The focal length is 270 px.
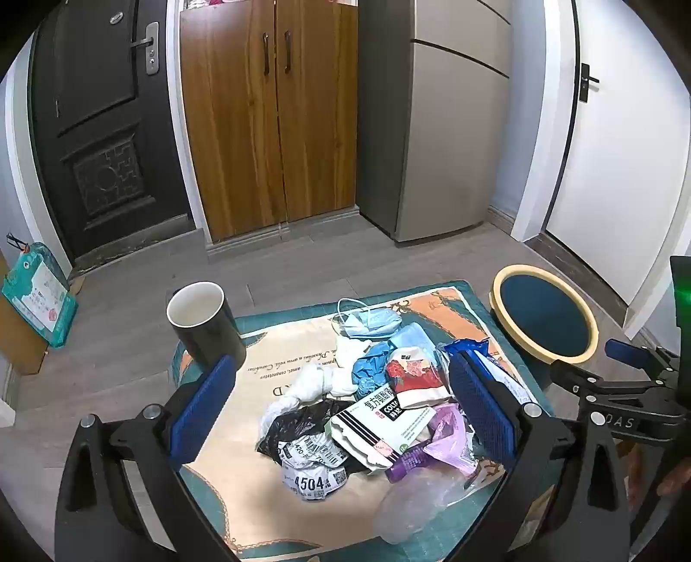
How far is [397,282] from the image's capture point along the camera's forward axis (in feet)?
2.812

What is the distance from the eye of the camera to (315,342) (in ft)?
1.284

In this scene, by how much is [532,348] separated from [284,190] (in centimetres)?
88.0

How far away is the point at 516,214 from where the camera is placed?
1.069 metres

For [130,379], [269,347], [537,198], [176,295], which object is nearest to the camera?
[176,295]

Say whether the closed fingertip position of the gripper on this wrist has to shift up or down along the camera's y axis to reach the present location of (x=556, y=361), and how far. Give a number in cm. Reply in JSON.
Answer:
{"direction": "down", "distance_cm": 2.6}

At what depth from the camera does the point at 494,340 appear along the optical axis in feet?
1.235

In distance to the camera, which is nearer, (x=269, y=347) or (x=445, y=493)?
(x=445, y=493)

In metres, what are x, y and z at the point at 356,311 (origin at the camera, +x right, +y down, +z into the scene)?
(0.022, 0.043, 0.401)

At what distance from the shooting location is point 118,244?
1.060 meters

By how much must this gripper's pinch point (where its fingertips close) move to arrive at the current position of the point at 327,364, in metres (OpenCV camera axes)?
(-0.021, 0.080, 0.233)

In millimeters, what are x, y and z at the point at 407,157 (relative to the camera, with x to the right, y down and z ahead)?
(209, -405, 771)

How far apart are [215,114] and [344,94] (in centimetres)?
44.6

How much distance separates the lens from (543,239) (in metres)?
1.138

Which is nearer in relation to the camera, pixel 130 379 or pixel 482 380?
pixel 482 380

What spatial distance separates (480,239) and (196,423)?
4.067ft

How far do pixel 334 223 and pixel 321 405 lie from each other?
0.916 meters

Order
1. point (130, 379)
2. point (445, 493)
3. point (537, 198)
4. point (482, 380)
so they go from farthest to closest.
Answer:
1. point (537, 198)
2. point (130, 379)
3. point (445, 493)
4. point (482, 380)

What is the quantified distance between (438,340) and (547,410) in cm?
21.5

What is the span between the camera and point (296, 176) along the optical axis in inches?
35.06

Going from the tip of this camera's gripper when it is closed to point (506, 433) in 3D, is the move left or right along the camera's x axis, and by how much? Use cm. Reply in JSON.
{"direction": "right", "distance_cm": 4.9}

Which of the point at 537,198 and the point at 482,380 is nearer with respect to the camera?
the point at 482,380

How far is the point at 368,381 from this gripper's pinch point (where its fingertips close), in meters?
0.199

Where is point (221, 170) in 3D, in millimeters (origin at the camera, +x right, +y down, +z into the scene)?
(-396, -370, 751)

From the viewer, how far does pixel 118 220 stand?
40.43 inches

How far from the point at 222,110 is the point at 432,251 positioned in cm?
90.8

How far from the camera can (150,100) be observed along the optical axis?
76.8cm
